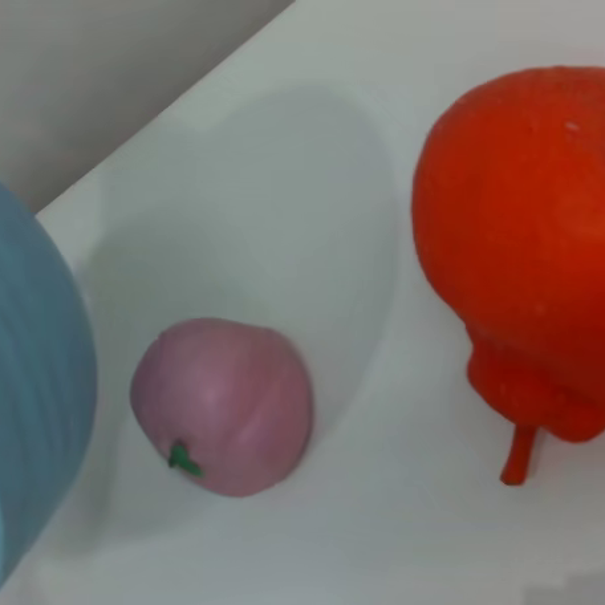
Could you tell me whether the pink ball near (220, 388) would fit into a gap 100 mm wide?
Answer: yes
